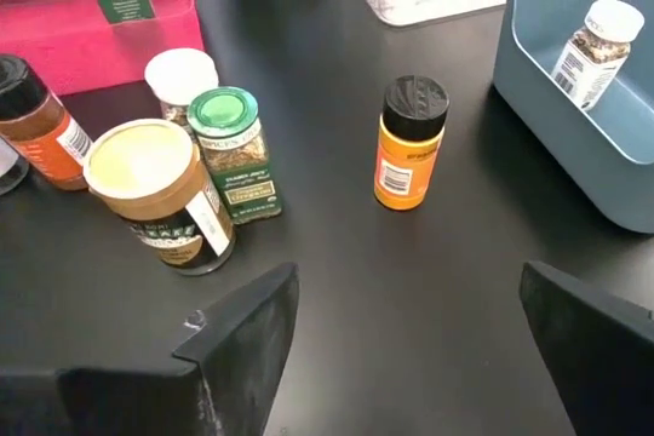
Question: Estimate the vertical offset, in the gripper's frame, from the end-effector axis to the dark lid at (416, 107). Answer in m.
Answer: up by 0.031

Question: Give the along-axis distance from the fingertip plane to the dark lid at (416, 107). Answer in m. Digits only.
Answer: 0.173

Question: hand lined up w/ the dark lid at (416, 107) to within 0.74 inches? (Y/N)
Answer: N

